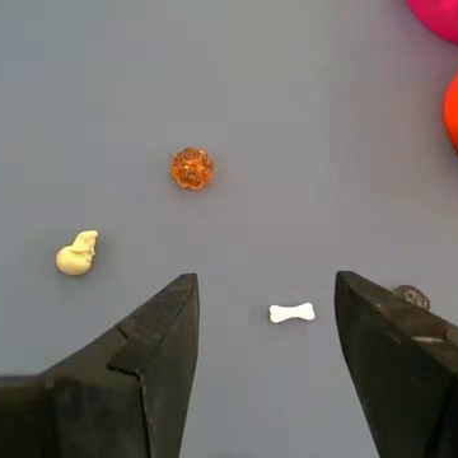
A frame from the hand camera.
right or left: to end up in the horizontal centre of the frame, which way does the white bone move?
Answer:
Left.
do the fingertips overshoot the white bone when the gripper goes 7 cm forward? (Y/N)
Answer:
N.
